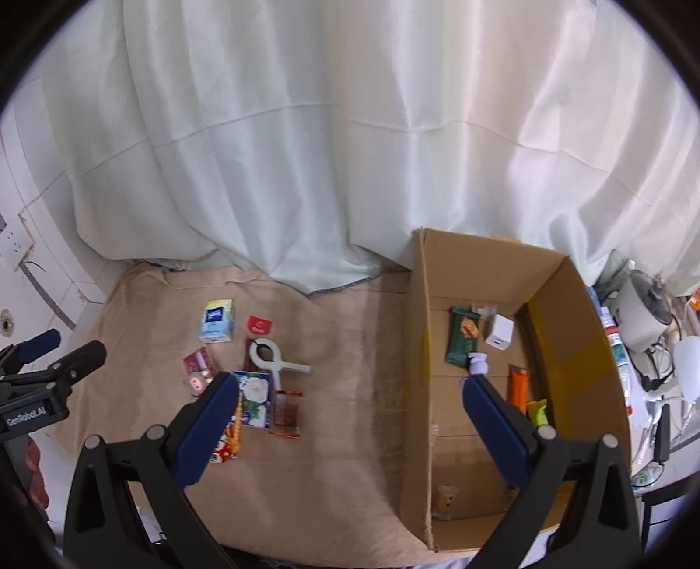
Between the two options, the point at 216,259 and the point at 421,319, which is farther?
the point at 216,259

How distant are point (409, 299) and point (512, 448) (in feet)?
0.988

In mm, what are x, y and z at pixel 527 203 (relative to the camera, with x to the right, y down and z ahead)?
(254, -135, 307)

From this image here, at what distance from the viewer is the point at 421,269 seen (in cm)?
26.9

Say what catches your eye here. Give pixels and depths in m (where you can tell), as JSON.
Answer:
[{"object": "white appliance", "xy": [643, 315]}, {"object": "cardboard box", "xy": [565, 307], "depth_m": 0.291}, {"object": "green snack bar", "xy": [462, 342], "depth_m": 0.371}, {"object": "white charger", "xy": [499, 337], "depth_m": 0.362}, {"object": "orange packet", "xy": [519, 385], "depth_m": 0.315}]

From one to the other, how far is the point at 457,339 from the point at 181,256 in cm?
49.9

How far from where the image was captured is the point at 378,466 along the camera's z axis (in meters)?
0.281

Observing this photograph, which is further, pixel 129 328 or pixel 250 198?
pixel 129 328

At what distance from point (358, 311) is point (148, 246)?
39.9cm

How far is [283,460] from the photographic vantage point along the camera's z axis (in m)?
0.284

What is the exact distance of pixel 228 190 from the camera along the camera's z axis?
0.327m

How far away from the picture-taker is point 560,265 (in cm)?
30.8

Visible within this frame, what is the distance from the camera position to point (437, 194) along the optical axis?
1.034 ft

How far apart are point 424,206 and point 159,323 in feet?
1.575

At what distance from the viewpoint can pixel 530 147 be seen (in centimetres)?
23.6

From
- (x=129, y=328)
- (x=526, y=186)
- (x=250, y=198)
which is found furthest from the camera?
(x=129, y=328)

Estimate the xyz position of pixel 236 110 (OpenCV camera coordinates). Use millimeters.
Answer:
(-137, -226, 242)

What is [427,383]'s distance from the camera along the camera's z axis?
0.650ft
